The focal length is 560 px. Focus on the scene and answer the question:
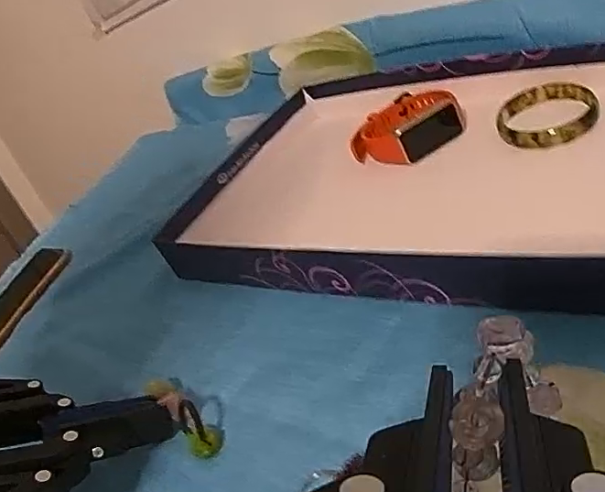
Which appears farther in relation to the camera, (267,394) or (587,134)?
(587,134)

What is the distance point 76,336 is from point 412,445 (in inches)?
13.44

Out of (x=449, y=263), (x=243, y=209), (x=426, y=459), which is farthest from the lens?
(x=243, y=209)

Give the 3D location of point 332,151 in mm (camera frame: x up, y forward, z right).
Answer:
(66, 393, 20)

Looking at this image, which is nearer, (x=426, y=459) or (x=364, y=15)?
(x=426, y=459)

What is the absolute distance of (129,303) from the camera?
37.4cm

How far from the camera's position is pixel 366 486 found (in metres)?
0.080

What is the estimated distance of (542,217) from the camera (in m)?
0.241

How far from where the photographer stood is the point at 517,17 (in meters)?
0.375

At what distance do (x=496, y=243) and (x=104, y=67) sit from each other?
73.0 cm

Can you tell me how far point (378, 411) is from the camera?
0.208m

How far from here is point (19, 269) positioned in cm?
53.5

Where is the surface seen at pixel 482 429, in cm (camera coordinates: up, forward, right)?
(-4.5, 12.6, 4.2)

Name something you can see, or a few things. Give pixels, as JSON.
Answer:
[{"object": "clear bead bracelet", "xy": [480, 426]}]

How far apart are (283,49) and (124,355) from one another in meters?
0.351

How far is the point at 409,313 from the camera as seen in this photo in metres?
0.239

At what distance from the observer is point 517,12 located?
375 millimetres

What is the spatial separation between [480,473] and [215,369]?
0.175 meters
